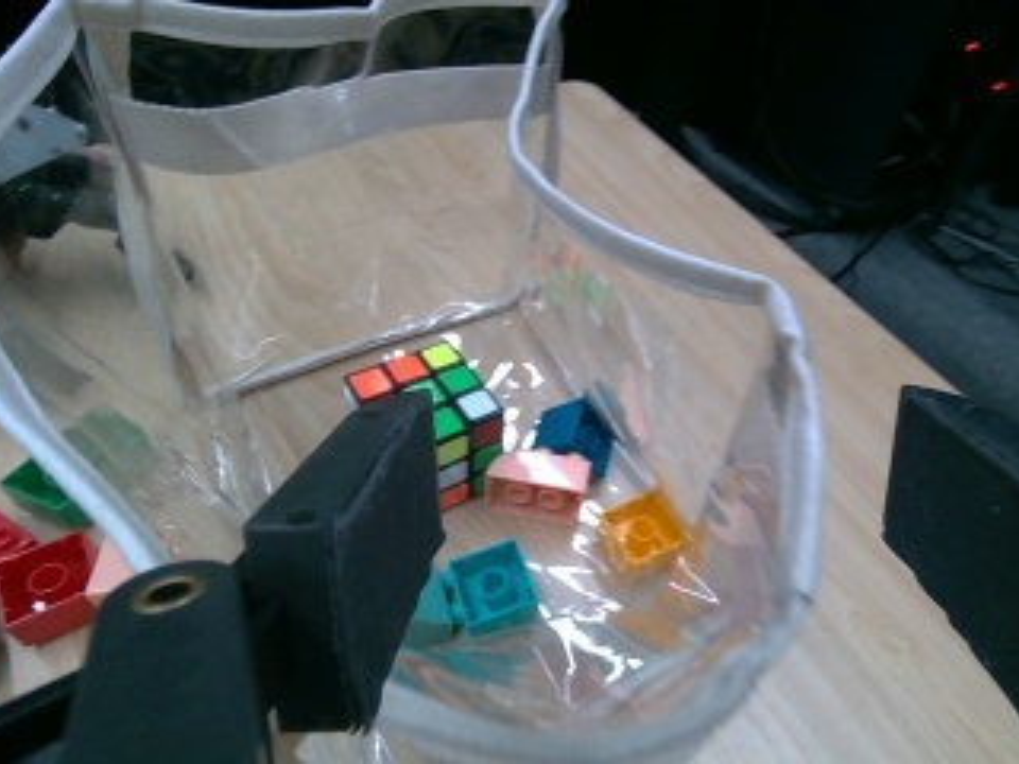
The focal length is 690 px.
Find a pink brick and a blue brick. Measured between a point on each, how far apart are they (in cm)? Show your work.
Pink brick: at (536, 479), depth: about 32.6 cm
Blue brick: at (574, 431), depth: about 34.9 cm
Difference in the image plane: about 2.7 cm
Depth difference = 34.9 - 32.6 = 2.3 cm
Straight-line distance = sqrt(difference in the image plane^2 + depth difference^2) = sqrt(2.7^2 + 2.3^2) = 3.5 cm
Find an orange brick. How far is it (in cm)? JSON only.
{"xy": [641, 530], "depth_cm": 33.3}
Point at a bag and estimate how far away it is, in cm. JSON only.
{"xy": [784, 367], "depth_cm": 16.5}
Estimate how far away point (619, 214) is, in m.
0.539
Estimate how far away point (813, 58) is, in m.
1.548
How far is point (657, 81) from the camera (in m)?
1.648
